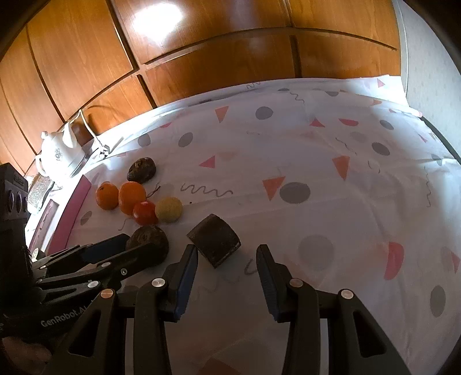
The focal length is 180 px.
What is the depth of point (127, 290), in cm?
13.4
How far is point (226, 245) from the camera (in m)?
0.123
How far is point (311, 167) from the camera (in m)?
0.180
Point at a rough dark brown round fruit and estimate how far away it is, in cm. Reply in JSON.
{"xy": [143, 170], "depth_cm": 23.2}
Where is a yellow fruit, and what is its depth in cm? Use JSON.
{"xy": [168, 208], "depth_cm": 16.9}
